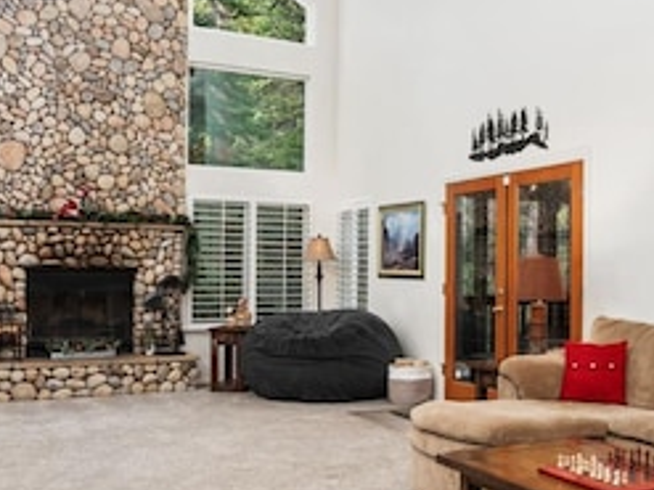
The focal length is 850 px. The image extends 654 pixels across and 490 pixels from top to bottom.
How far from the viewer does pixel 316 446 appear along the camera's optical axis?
5.63 m

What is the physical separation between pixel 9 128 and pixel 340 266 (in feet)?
11.6

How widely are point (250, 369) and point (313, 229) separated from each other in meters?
2.11

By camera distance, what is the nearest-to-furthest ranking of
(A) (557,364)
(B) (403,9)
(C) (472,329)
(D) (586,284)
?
1. (A) (557,364)
2. (D) (586,284)
3. (C) (472,329)
4. (B) (403,9)

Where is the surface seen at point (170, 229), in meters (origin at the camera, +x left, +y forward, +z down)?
(1.52, 8.59, -0.14)

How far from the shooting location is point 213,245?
8.98m

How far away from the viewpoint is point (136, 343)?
8.43 metres

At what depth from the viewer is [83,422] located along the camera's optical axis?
21.5ft

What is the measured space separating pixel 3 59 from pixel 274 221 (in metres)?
3.01

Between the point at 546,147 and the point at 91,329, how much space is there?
466 cm

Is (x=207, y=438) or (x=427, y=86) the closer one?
(x=207, y=438)

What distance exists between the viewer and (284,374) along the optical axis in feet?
24.9

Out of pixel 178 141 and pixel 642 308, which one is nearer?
pixel 642 308

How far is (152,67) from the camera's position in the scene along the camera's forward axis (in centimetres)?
880

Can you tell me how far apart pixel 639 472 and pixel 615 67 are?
354 cm

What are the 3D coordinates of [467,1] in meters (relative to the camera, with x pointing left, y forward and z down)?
(-1.22, 7.38, -2.07)

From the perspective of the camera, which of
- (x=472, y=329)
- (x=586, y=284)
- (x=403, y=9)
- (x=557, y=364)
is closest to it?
(x=557, y=364)

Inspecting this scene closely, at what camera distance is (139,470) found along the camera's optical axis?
4.97 metres

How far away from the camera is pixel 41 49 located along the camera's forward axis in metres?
8.35

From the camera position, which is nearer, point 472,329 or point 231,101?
point 472,329

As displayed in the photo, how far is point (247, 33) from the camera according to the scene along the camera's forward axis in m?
9.35

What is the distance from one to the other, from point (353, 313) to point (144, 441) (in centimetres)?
279

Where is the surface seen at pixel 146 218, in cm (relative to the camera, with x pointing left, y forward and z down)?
(172, 844, -24)
